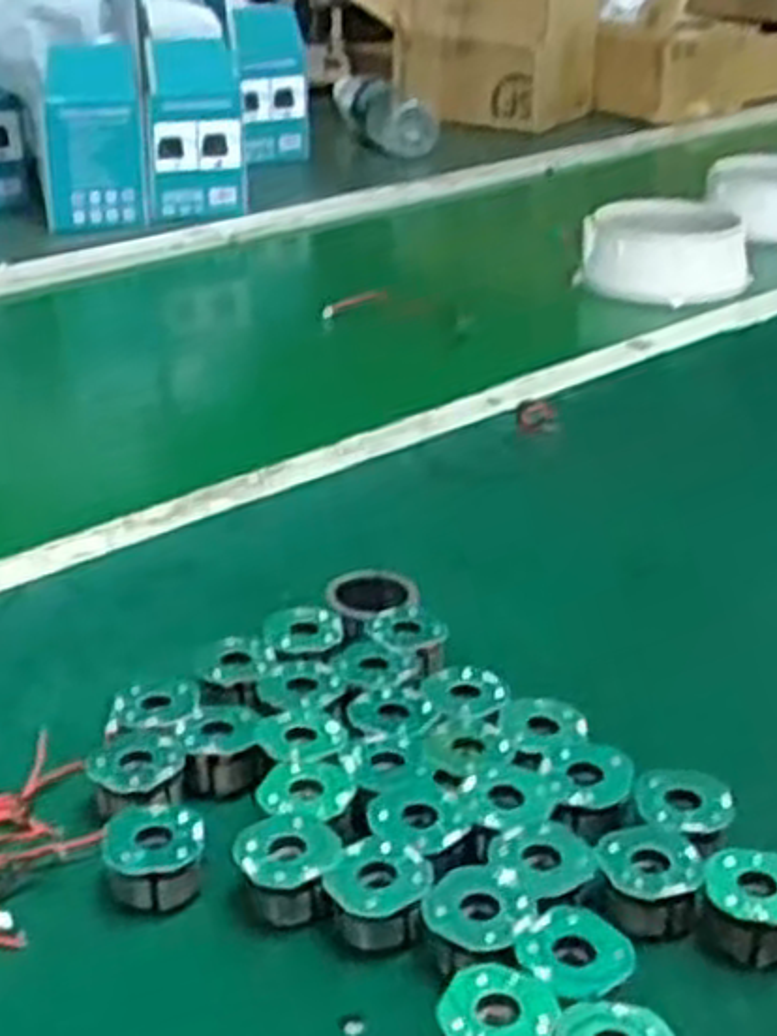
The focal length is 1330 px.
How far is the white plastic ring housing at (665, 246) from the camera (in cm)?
105.1
